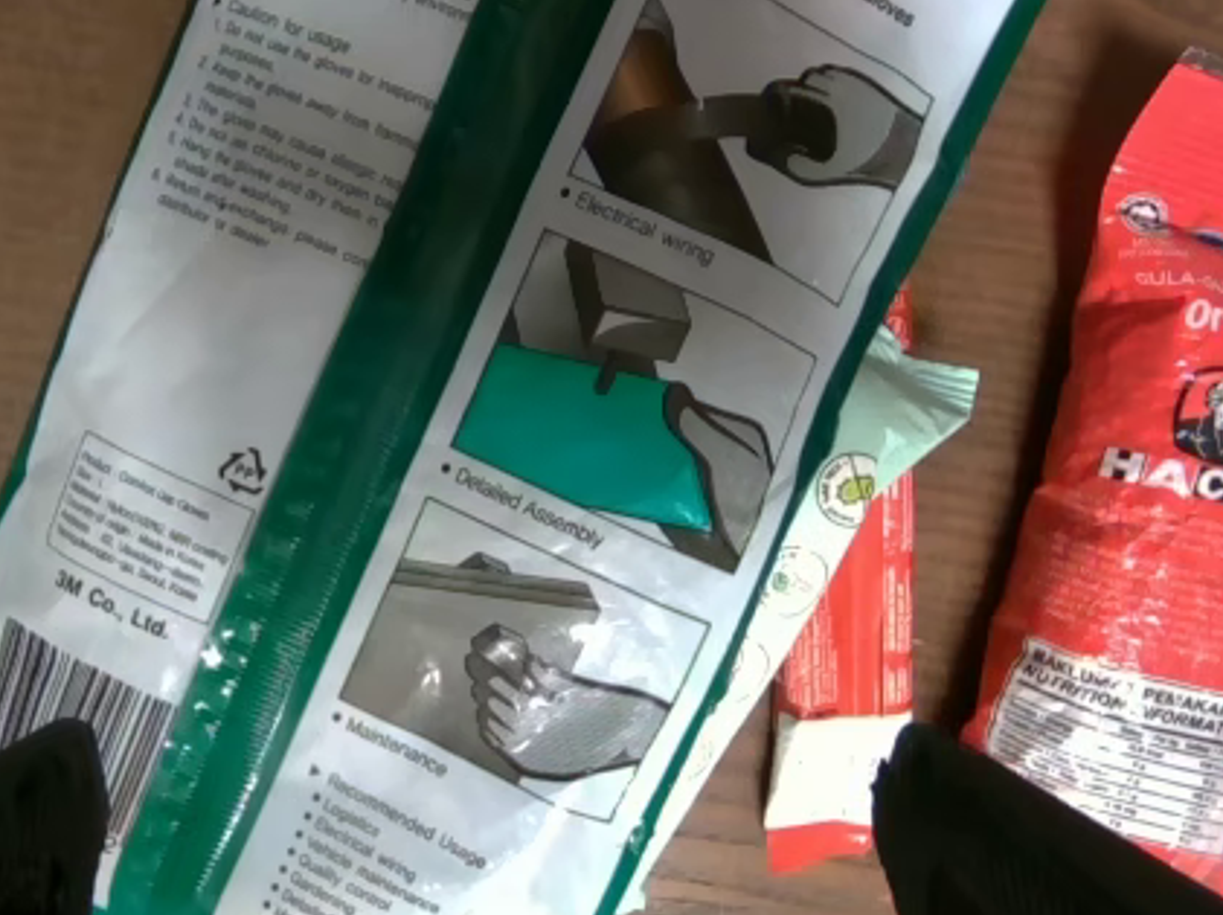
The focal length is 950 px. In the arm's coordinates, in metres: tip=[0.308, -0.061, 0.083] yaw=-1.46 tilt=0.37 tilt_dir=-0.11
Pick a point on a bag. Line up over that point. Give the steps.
Bag: pixel (396, 669)
Where the gripper would land: (447, 623)
Offset right in the picture ~ -0.008 m
Offset up in the picture ~ -0.008 m
Picture right, in the arm's axes = (cos(yaw), sin(yaw)) = (cos(-1.46), sin(-1.46)) = (0.111, -0.994)
Picture up, in the arm's axes = (-sin(yaw), cos(yaw)) = (0.994, 0.111)
Move = offset right * picture right + offset up * picture up = -0.008 * (0.111, -0.994) + (-0.008) * (0.994, 0.111) = (-0.009, 0.007) m
New position = tip + move = (0.308, -0.061) + (-0.009, 0.007) = (0.299, -0.054) m
Distance to move = sqrt((-0.009)**2 + 0.007**2) = 0.011 m
Lined up before moving (within 0.02 m)? 0.011 < 0.02, so yes
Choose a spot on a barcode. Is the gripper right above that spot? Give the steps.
Barcode: pixel (47, 686)
Where the gripper would land: (447, 623)
Offset right in the picture ~ -0.069 m
Offset up in the picture ~ -0.015 m
Picture right, in the arm's axes = (cos(yaw), sin(yaw)) = (cos(-1.46), sin(-1.46)) = (0.111, -0.994)
Picture up, in the arm's axes = (-sin(yaw), cos(yaw)) = (0.994, 0.111)
Move = offset right * picture right + offset up * picture up = -0.069 * (0.111, -0.994) + (-0.015) * (0.994, 0.111) = (-0.023, 0.067) m
New position = tip + move = (0.308, -0.061) + (-0.023, 0.067) = (0.285, 0.006) m
Distance to move = sqrt((-0.023)**2 + 0.067**2) = 0.071 m
Lined up (within 0.02 m)? 0.071 >= 0.02, so no
